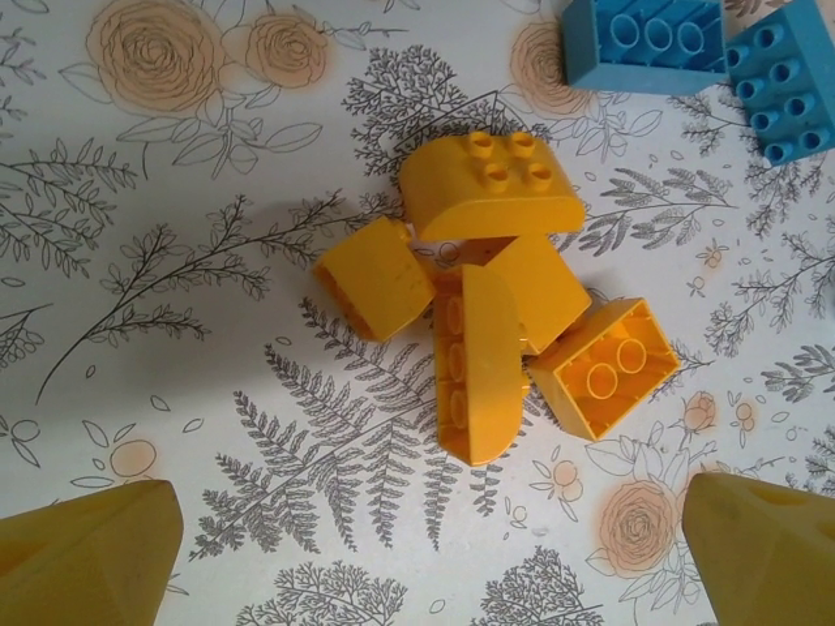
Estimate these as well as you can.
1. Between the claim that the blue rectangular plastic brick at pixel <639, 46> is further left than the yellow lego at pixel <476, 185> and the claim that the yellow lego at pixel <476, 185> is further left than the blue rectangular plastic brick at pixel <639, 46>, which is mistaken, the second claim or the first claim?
the first claim
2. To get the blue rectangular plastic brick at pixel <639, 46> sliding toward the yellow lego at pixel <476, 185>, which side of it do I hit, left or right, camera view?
right
